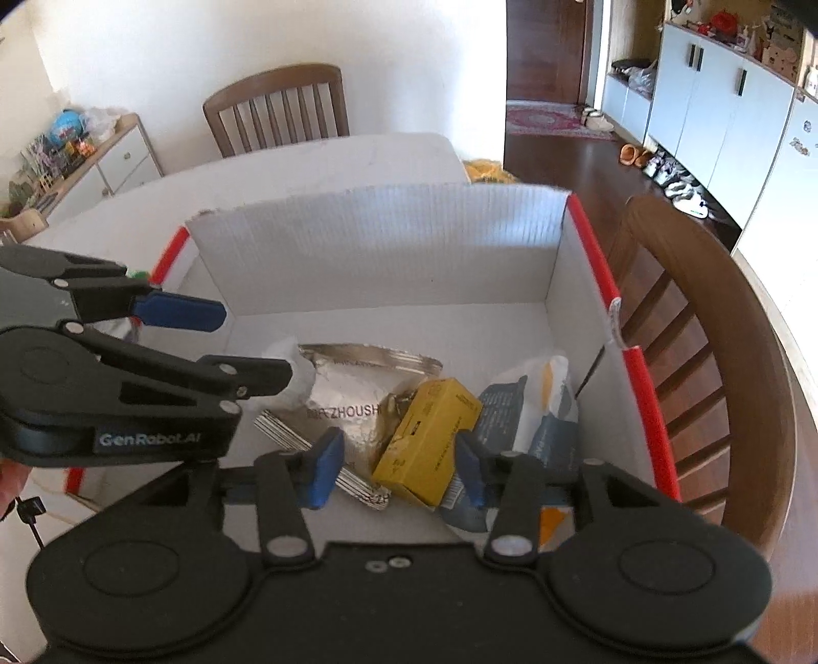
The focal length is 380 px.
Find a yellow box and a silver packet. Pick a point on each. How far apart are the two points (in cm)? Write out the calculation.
Yellow box: pixel (415, 467), depth ≈ 19.5 cm
Silver packet: pixel (362, 393), depth ≈ 22.9 cm
Offset in the image plane ≈ 4.8 cm
Depth offset = 22.9 - 19.5 = 3.4 cm
Distance = √(offset in the image plane² + depth offset²) = √(4.8² + 3.4²) = 5.9 cm
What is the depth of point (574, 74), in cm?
213.2
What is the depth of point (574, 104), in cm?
232.6
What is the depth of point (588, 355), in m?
0.199
